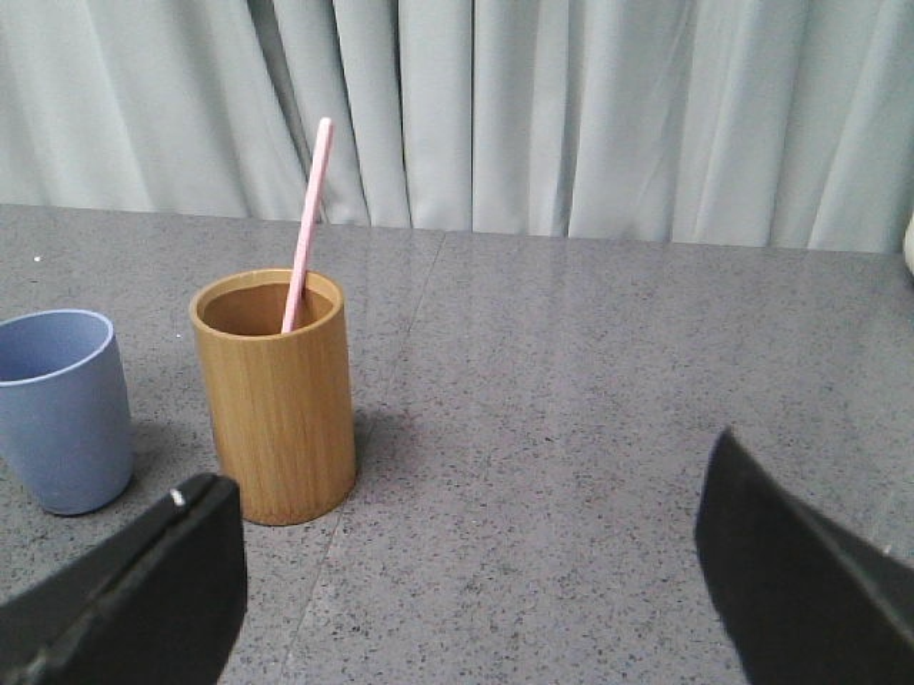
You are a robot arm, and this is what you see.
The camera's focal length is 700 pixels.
> how far ahead along the gripper direction is the blue cup
9.4 inches
> What depth would a depth sensor at the camera report for the tan bamboo holder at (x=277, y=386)?
14.5 inches
> gripper has to go left to reach the blue cup?
yes
> How far left or right should I steer the arm to line up with the tan bamboo holder?
3.8 inches to the left
